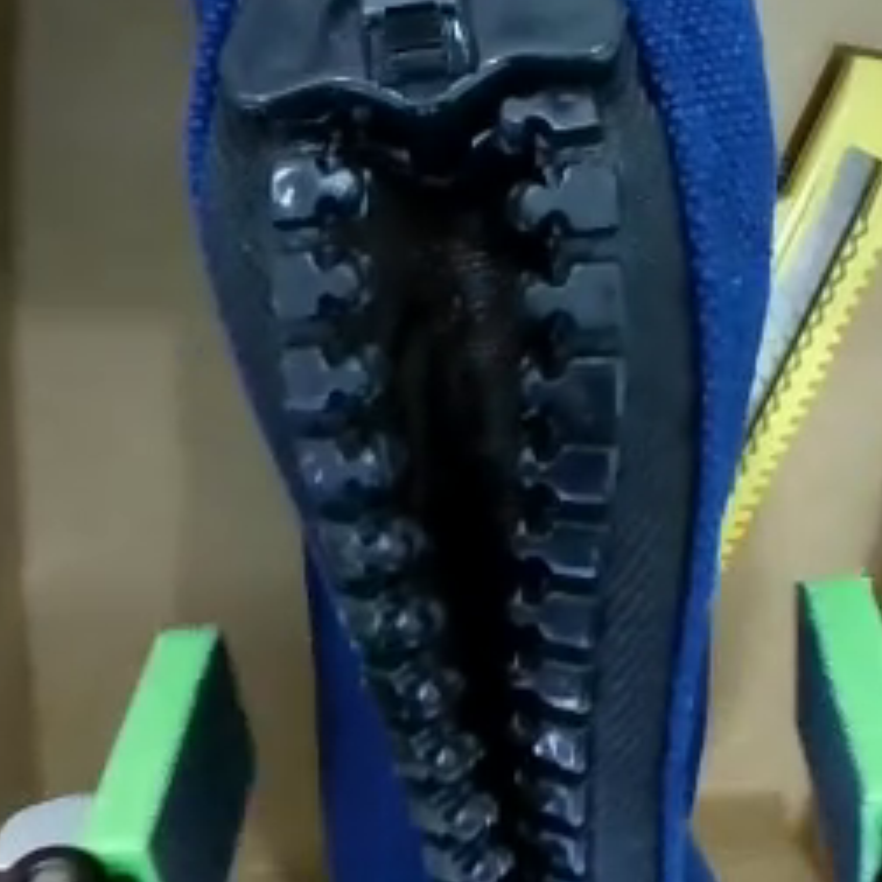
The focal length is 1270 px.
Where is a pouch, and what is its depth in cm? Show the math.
Location: (498, 495)
Edge pixels: (208, 262), (764, 292)
Apparent size = √((764 − 208)² + (292 − 262)²) = 557 px
Actual size ≈ 5.1 cm
Distance from the camera = focal length × actual size / apparent size = 1270 × 5.1 / 557 = 11.6 cm
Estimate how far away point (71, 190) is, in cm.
20.8
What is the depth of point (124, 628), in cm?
23.8
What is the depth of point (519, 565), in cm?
11.4
